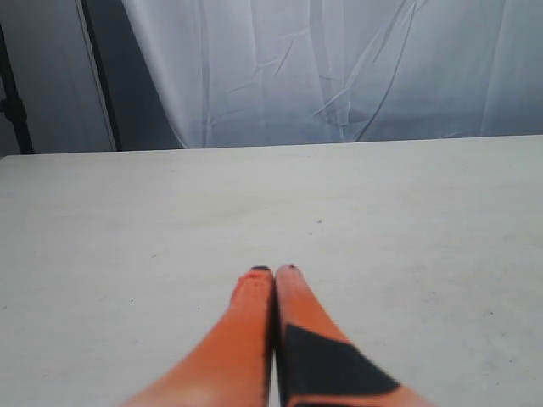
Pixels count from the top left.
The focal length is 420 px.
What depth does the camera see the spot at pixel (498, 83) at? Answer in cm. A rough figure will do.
roughly 74 centimetres
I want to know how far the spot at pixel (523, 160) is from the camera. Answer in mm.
roughly 627 millimetres
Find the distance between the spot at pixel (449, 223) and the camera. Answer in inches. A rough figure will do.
roughly 19 inches
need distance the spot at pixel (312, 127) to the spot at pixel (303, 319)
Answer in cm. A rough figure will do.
roughly 71 centimetres
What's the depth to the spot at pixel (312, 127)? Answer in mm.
roughly 783 millimetres
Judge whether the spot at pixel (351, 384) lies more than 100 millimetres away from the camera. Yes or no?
no
